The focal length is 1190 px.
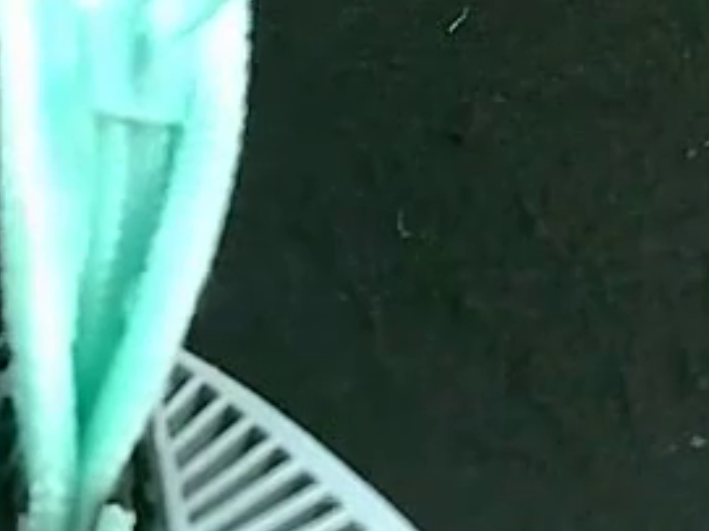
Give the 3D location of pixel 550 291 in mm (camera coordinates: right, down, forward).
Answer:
(50, 6, 329)

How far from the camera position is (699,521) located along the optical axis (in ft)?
1.063

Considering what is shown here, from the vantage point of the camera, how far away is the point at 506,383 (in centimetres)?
32.0

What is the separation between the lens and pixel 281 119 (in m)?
0.321

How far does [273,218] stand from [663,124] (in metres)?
0.116

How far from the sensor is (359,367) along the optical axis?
12.19 inches

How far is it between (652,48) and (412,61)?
0.071 m

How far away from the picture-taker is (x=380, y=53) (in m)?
0.335

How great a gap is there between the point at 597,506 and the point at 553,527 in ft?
0.043

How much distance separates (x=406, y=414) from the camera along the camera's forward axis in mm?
310

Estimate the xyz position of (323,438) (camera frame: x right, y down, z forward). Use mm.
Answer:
(-8, 43, 303)

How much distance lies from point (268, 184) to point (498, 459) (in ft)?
0.294

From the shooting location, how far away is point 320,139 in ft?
1.060

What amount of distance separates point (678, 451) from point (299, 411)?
9.8cm

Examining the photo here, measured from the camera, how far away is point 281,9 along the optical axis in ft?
1.083

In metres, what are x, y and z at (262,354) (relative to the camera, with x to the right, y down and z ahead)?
(-0.023, 0.023, 0.303)

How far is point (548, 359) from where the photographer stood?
0.324 meters
